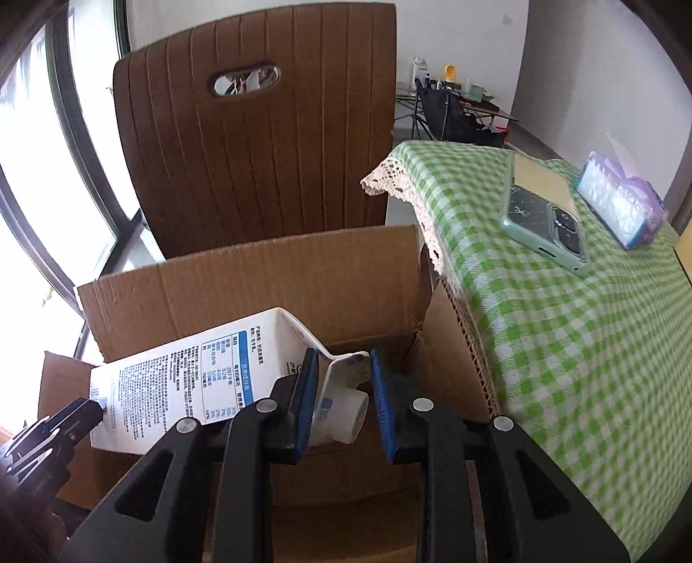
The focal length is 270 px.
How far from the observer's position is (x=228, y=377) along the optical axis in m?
0.113

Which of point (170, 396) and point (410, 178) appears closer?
point (170, 396)

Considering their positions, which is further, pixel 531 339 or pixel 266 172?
pixel 266 172

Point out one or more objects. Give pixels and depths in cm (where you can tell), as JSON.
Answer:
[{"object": "green checked cloth", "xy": [562, 325], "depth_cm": 10.5}, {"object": "round cap", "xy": [350, 416], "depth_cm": 10.8}, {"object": "tissue pack", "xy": [623, 204]}, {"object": "phone", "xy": [545, 221], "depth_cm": 14.7}, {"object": "box", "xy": [267, 286], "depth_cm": 16.5}]

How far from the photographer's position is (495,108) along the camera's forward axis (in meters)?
1.418

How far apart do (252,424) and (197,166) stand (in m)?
0.349

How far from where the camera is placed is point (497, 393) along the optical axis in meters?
0.096

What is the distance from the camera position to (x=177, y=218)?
1.082 ft

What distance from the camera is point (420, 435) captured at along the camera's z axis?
0.221 feet

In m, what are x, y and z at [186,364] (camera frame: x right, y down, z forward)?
(-0.084, 0.042, 0.120)

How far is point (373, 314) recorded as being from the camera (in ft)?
0.576

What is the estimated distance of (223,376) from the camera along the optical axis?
0.114 meters

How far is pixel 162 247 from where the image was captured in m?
0.350

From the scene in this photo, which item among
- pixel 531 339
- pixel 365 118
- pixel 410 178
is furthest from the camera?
pixel 365 118

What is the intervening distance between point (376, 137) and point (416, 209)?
159mm

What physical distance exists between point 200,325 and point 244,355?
2.95 inches

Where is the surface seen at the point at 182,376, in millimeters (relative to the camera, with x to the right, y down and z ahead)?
(-86, 48, 117)

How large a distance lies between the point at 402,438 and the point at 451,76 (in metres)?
2.177
